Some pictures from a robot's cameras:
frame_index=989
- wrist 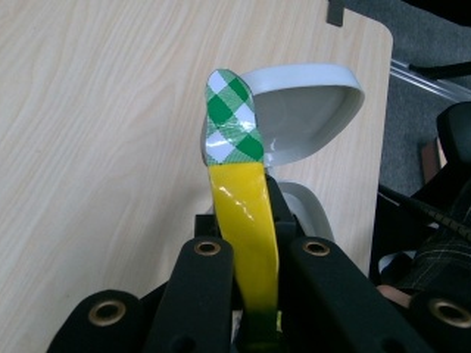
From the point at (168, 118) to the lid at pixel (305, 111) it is 17.8 cm.
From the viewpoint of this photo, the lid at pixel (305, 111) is 16.7 cm away.
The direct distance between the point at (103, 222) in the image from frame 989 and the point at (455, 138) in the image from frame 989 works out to 37.5 cm.
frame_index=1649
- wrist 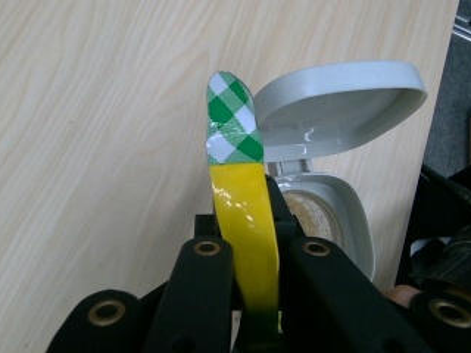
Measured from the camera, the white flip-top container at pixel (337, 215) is 20.6 cm away.
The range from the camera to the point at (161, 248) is 26.4 cm.
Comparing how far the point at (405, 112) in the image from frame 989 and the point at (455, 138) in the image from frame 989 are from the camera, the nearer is the point at (455, 138) in the image from frame 989.
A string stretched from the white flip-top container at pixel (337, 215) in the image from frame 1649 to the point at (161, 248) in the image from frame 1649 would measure 14.3 cm.
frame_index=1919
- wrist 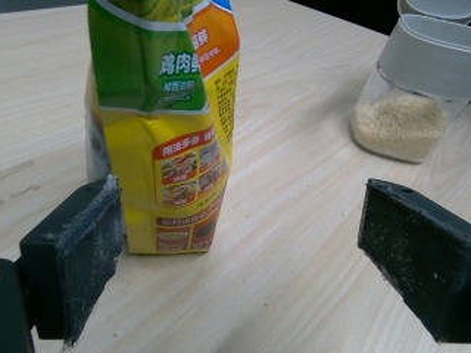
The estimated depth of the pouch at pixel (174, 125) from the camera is 11.3 cm.
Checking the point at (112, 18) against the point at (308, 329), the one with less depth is the point at (112, 18).
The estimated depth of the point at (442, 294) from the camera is 7.3 cm.
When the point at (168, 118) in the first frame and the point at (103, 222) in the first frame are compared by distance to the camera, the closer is the point at (103, 222) in the first frame.
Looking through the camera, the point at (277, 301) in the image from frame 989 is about 7.8 cm away.
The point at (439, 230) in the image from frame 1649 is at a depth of 35.5 cm.
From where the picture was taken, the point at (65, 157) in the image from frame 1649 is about 26.5 cm away.
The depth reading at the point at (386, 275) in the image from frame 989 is 37.0 cm.
